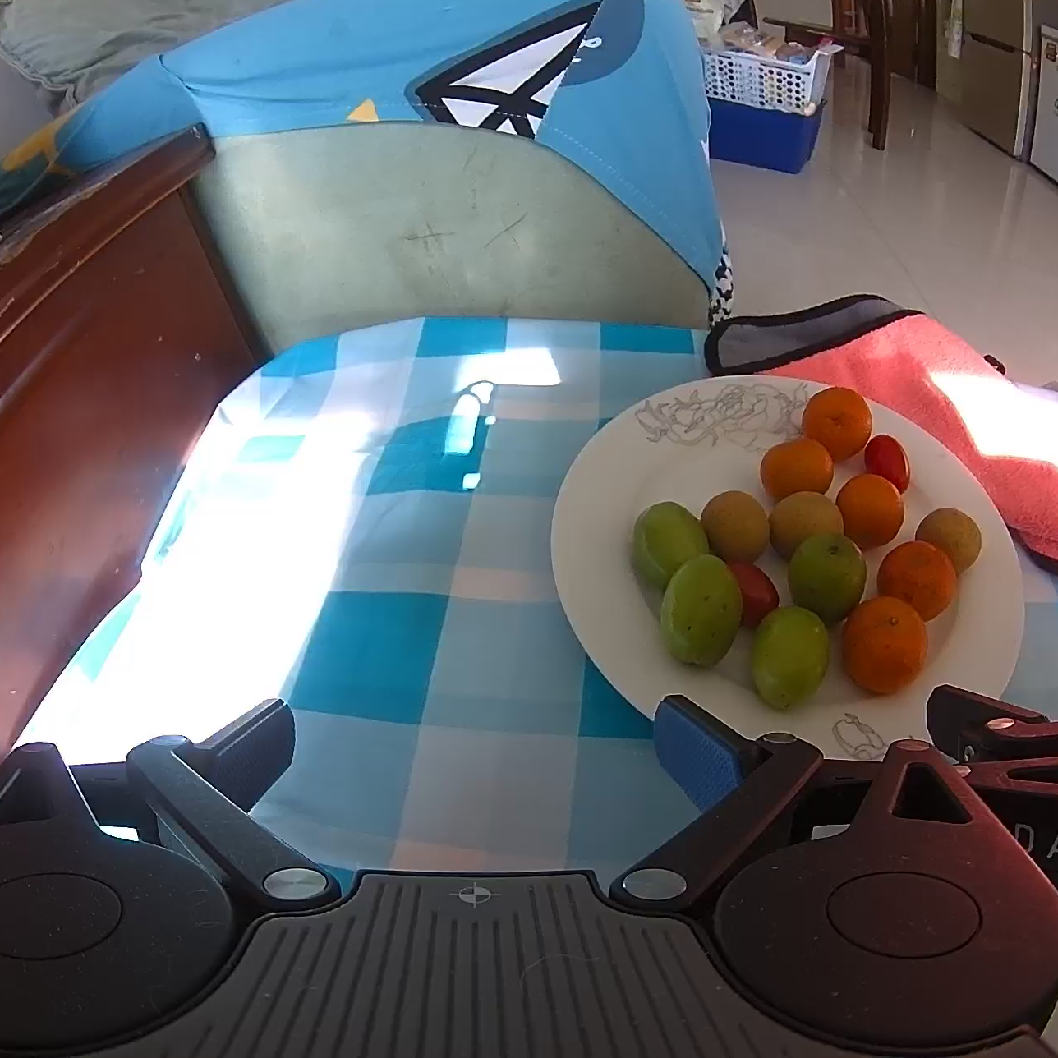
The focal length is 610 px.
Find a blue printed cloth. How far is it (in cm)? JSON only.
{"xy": [350, 548], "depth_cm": 27.6}
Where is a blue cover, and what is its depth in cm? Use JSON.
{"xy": [596, 77], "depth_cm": 23.5}
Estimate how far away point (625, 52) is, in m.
0.222
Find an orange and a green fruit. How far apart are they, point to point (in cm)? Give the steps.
Orange: pixel (884, 637), depth ≈ 16.8 cm
Green fruit: pixel (701, 600), depth ≈ 18.7 cm
Offset across the image ≈ 6.3 cm
Depth offset = 18.7 - 16.8 = 1.9 cm
Distance = √(offset across the image² + depth offset²) = √(6.3² + 1.9²) = 6.6 cm
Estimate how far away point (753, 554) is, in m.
0.212
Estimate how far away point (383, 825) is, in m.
0.194
